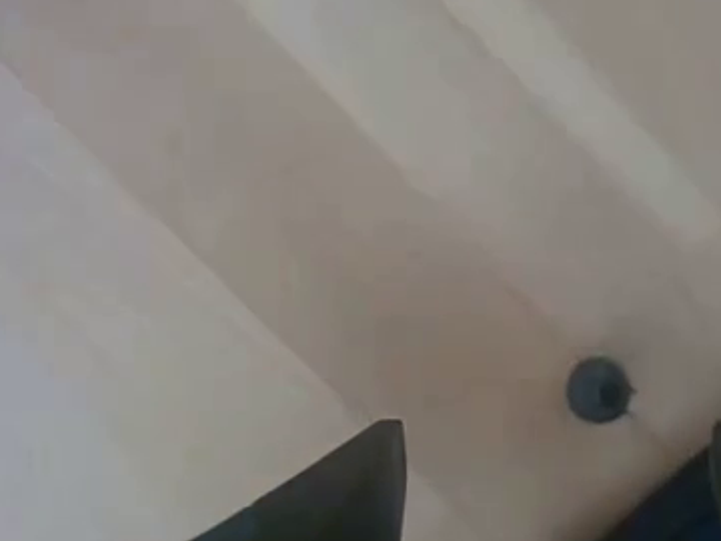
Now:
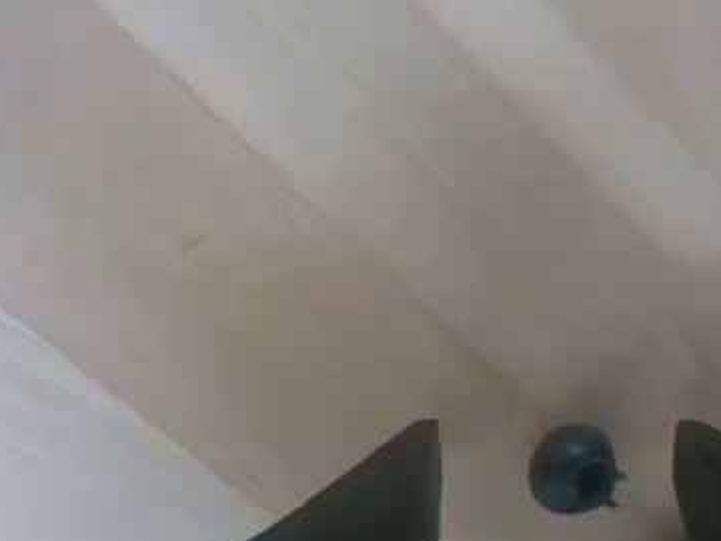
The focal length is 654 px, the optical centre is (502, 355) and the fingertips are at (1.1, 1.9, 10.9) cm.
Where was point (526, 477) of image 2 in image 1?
[563, 393]
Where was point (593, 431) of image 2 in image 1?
[613, 362]
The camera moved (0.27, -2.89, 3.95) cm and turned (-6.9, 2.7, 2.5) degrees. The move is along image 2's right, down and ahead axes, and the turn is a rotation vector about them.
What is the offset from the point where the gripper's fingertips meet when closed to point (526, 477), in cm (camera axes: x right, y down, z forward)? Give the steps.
Match in image 1: (563, 393)
Lens distortion: small
Without the rotation = (563, 393) rotated by (6.9, -2.7, -2.5) degrees = (532, 312)
Parallax in y = 312 - 477 = -165 px
Pixels from centre = 312 - 355 = -43 px
Depth = (focal length * move down - pixels from centre * move ahead) / parallax = (654 * (-2.89) - (-43) * 3.95) / (-165) = (-1890.06 - (-169.85)) / (-165) = -1720.21 / (-165) = 10.4 cm
Right of the camera = (x - centre x) * depth / focal length = (526 - 502) * 10.4 / 654 = 0.4 cm
Down from the camera = (y - centre y) * depth / focal length = (477 - 355) * 10.4 / 654 = 1.9 cm
Offset = (right, down, depth) - fingertips = (0.4, 1.9, 10.4) - (1.1, 1.9, 10.9) = (-0.7, 0.0, -0.5) cm
Would closing now pinch that exact spot? yes
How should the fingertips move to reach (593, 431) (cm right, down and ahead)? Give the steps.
Match in image 1: (613, 362)
Lens distortion: small
Without the rotation = (613, 362) rotated by (6.9, -2.7, -2.5) degrees = (581, 279)
Parallax in y = 279 - 431 = -152 px
Pixels from centre = 279 - 355 = -76 px
Depth = (focal length * move down - pixels from centre * move ahead) / parallax = (654 * (-2.89) - (-76) * 3.95) / (-152) = (-1890.06 - (-300.2)) / (-152) = -1589.86 / (-152) = 10.5 cm
Right of the camera = (x - centre x) * depth / focal length = (593 - 502) * 10.5 / 654 = 1.5 cm
Down from the camera = (y - centre y) * depth / focal length = (431 - 355) * 10.5 / 654 = 1.2 cm
Offset = (right, down, depth) - fingertips = (1.5, 1.2, 10.5) - (1.1, 1.9, 10.9) = (0.4, -0.7, -0.4) cm
Would closing now pinch that exact spot? yes
